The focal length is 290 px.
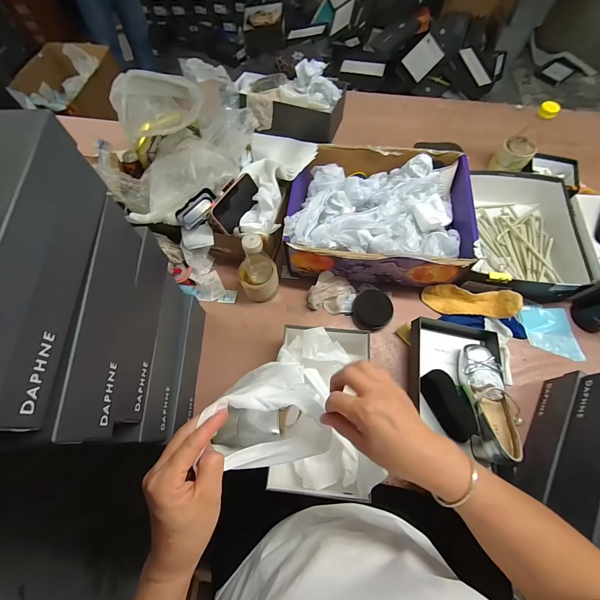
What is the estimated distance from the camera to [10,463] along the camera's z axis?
107.1cm

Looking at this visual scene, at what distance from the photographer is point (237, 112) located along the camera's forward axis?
2.356 feet

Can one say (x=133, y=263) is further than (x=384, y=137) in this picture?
No

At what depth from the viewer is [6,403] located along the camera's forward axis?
23.8 centimetres

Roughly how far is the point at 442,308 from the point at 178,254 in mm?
656

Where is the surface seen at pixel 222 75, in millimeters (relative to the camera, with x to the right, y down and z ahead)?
(-181, -523, 684)

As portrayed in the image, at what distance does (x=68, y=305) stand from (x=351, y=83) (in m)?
2.35

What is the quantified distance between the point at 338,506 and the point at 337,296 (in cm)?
41.2

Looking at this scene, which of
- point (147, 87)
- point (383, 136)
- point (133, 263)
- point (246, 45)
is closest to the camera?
point (133, 263)

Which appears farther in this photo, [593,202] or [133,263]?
[593,202]

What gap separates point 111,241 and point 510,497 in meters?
0.54

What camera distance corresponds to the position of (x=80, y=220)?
0.34 meters

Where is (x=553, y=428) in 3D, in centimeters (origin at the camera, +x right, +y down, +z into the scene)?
(45.9, 23.2, 53.1)

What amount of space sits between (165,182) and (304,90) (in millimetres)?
423

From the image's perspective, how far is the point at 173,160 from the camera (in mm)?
731

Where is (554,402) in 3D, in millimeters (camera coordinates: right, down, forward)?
(487, 196, 562)

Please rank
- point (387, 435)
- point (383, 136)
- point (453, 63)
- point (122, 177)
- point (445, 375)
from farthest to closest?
1. point (453, 63)
2. point (383, 136)
3. point (122, 177)
4. point (445, 375)
5. point (387, 435)

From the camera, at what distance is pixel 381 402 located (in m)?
0.29

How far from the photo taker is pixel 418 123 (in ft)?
3.32

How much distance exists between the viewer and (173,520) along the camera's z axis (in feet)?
0.81

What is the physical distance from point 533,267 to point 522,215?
0.552ft

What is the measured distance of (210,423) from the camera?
11.17 inches

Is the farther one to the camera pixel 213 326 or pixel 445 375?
pixel 213 326
